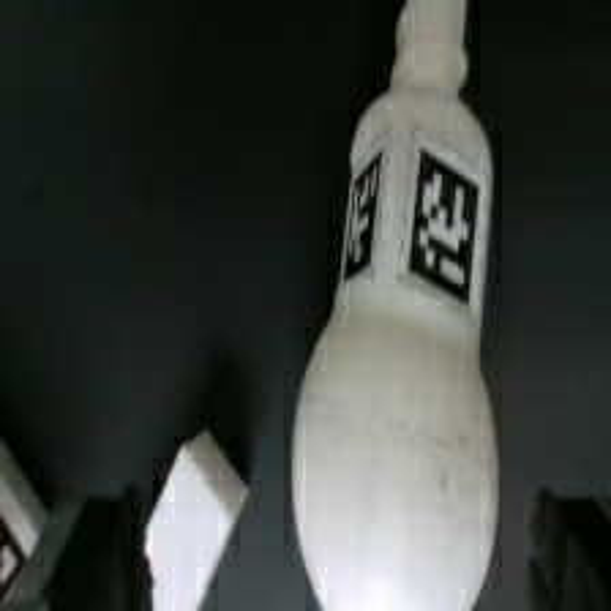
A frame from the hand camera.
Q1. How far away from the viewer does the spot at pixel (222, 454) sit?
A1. approximately 0.16 metres

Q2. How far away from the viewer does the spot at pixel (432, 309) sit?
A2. approximately 0.11 metres

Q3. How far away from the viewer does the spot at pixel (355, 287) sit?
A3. approximately 0.12 metres

